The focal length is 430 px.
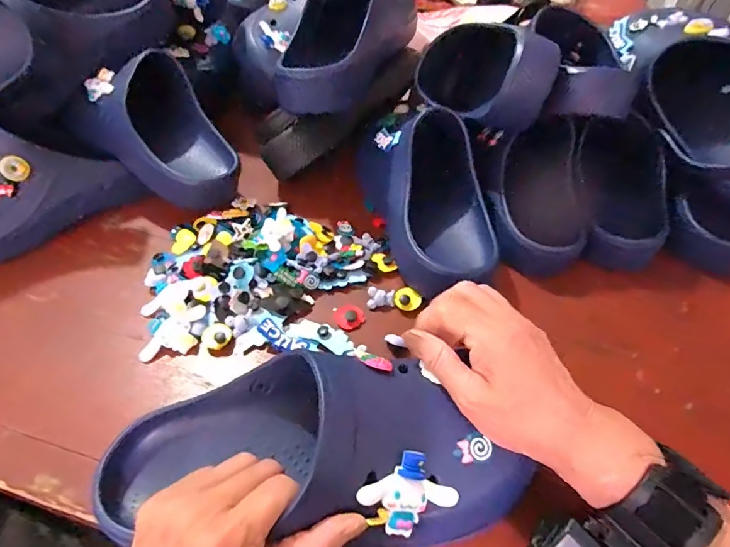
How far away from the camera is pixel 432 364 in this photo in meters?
0.27

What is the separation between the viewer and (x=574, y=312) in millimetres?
398

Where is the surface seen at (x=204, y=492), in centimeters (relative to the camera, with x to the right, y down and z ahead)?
(-8.4, 11.4, 22.3)

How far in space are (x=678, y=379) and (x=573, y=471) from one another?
18.6cm

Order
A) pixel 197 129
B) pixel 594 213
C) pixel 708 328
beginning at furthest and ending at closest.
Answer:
pixel 197 129, pixel 594 213, pixel 708 328

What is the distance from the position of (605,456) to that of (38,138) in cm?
55.8

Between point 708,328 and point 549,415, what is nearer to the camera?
point 549,415

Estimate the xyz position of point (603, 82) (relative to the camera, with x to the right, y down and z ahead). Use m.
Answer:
(0.200, -0.161, 0.361)

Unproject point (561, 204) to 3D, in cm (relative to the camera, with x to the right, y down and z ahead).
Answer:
(20.7, -7.3, 45.1)

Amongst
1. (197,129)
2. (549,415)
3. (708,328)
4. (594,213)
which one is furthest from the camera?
(197,129)

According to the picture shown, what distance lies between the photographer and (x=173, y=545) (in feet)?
0.68

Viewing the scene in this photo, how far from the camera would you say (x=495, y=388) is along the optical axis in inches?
9.56

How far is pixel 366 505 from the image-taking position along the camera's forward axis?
227 millimetres

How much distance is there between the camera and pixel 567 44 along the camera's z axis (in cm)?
46.9

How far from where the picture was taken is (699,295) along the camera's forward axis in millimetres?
400

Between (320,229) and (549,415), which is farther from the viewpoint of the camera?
(320,229)

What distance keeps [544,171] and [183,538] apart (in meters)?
0.45

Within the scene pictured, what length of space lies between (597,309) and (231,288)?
0.34 meters

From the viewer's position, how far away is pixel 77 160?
0.46m

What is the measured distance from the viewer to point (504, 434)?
24.0cm

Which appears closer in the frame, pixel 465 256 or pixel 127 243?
pixel 465 256

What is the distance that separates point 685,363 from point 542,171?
22.5 centimetres

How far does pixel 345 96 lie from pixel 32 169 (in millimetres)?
328
